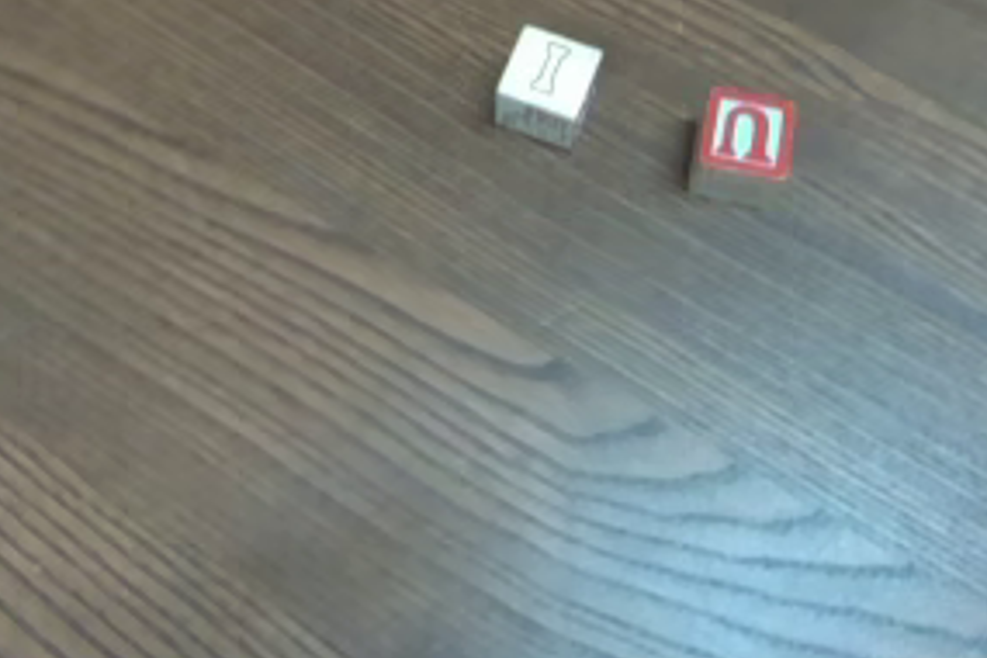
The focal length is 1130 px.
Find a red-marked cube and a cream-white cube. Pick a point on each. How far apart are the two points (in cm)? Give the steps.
Red-marked cube: pixel (749, 129), depth ≈ 38.8 cm
Cream-white cube: pixel (548, 81), depth ≈ 39.8 cm
Difference across the image ≈ 7.1 cm
Depth difference = 39.8 - 38.8 = 1.0 cm
Straight-line distance = √(difference across the image² + depth difference²) = √(7.1² + 1.0²) = 7.2 cm
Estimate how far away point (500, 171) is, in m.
0.42
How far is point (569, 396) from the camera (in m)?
0.39
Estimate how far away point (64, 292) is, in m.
0.41
